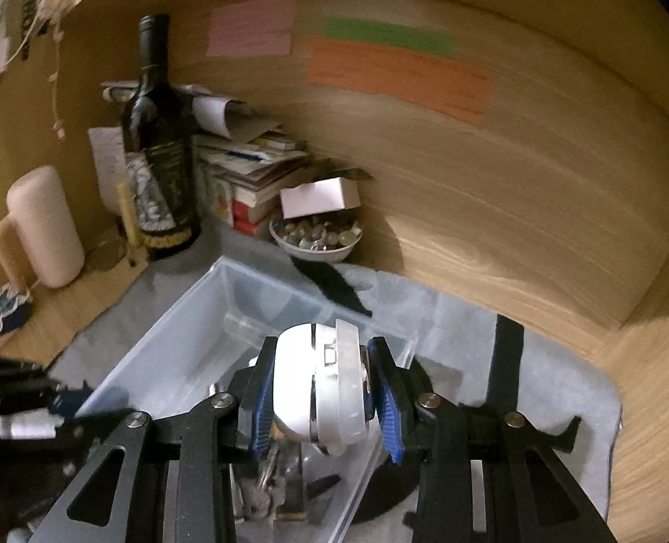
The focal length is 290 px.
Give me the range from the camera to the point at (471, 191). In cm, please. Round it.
29 cm

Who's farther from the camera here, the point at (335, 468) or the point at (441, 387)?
the point at (441, 387)

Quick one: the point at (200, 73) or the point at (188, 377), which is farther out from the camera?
the point at (200, 73)

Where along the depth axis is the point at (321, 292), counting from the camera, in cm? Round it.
31 cm

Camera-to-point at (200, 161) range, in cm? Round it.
27 cm

